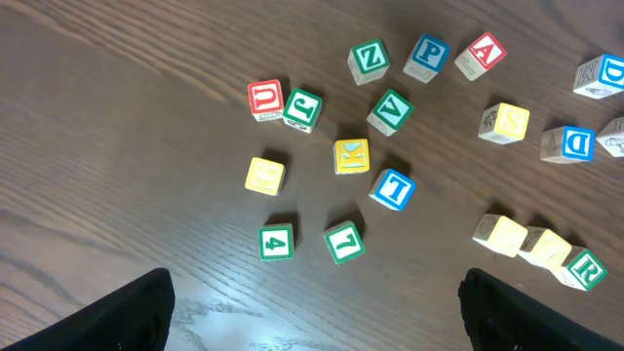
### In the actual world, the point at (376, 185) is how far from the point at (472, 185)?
4.2 inches

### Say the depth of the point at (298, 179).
12.8 inches

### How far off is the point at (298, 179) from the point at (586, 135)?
11.1 inches

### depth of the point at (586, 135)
11.9 inches

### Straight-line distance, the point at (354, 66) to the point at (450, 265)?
8.8 inches

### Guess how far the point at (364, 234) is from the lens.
12.7 inches

